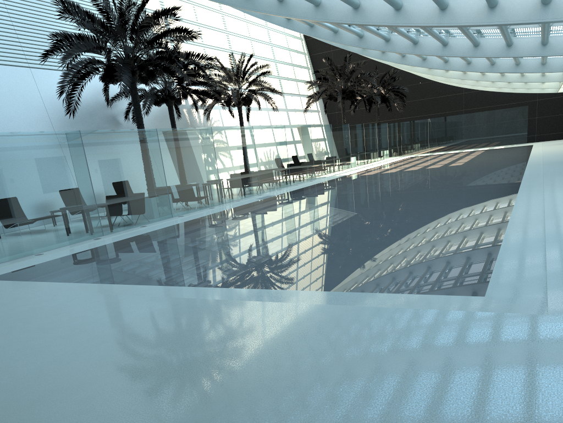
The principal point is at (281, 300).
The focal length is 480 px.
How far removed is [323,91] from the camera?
2920 centimetres

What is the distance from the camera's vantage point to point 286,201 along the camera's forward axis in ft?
53.4

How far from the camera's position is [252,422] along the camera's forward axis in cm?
304

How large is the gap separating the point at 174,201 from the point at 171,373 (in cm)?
1205

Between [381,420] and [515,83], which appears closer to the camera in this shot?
[381,420]

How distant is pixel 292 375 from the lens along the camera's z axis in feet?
11.8

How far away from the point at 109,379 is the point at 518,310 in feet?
12.0

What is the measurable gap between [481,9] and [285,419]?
10.3m

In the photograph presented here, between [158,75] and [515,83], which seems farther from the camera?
[515,83]

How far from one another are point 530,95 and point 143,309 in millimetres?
38994

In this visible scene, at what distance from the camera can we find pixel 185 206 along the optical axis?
15524mm

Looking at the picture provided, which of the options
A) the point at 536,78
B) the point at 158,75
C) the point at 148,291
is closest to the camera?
the point at 148,291

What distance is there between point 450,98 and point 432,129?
275cm

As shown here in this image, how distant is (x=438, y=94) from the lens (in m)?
38.2

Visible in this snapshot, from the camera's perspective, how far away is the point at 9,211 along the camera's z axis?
34.0ft

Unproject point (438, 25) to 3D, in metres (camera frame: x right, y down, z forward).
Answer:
(3.32, -5.82, 10.14)

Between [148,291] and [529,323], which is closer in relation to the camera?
[529,323]

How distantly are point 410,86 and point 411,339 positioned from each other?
40321mm

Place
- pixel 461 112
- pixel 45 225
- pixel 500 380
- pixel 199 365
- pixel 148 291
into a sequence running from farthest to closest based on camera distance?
pixel 461 112, pixel 45 225, pixel 148 291, pixel 199 365, pixel 500 380

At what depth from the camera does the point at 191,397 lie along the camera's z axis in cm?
345

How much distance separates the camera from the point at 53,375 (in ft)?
13.5

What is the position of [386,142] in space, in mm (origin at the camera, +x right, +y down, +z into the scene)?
(7825, -11718, 35627)

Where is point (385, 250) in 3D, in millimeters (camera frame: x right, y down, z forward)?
(1614, -785, 7463)
